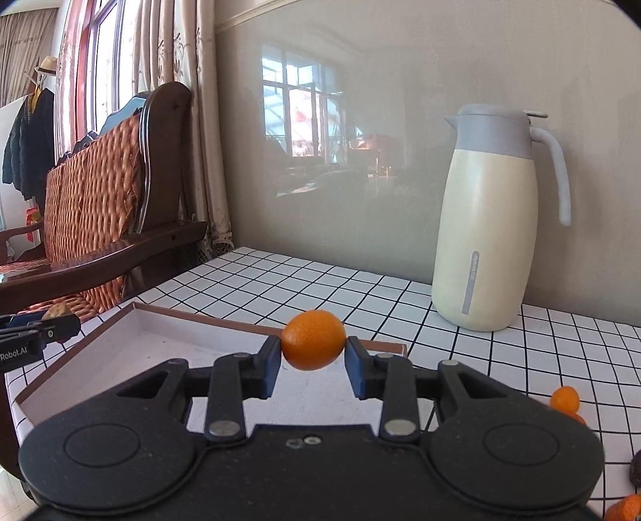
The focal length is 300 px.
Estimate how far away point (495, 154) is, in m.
0.264
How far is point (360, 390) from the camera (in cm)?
9.6
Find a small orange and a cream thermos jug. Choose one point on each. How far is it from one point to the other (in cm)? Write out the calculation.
Small orange: at (312, 340), depth ≈ 13.1 cm
Cream thermos jug: at (490, 199), depth ≈ 28.0 cm
Offset across the image ≈ 22.5 cm
Depth offset = 28.0 - 13.1 = 14.9 cm
Distance = √(offset across the image² + depth offset²) = √(22.5² + 14.9²) = 27.0 cm
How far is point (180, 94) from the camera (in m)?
0.545
